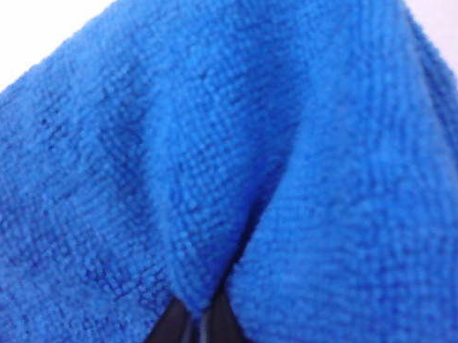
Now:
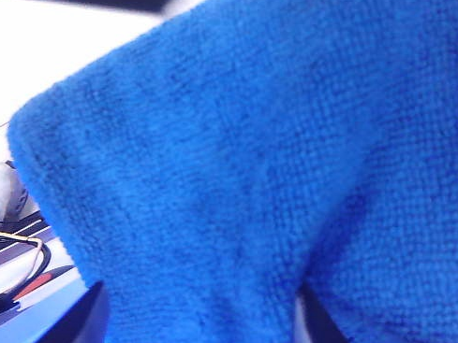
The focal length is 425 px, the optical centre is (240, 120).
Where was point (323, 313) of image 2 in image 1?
on the gripper
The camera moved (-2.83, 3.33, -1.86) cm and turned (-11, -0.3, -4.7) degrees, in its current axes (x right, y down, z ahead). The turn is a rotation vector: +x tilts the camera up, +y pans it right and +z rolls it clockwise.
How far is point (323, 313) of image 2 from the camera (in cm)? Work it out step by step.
Same point in image 1: it moves with the camera, so can't triangulate
Depth: about 8.6 cm
